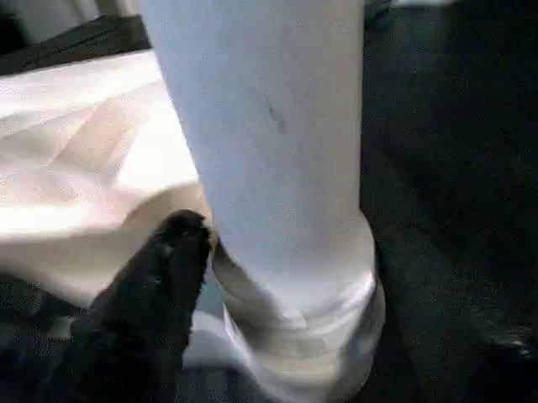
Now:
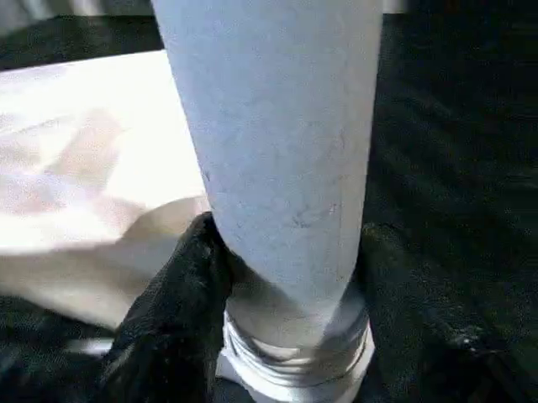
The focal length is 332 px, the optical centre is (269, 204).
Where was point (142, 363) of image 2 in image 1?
on the gripper
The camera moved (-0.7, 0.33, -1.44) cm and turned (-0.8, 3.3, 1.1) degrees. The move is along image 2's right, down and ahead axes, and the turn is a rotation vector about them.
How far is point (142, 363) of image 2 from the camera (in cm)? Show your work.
In image 1: it moves with the camera, so can't triangulate
Depth ≈ 5.0 cm
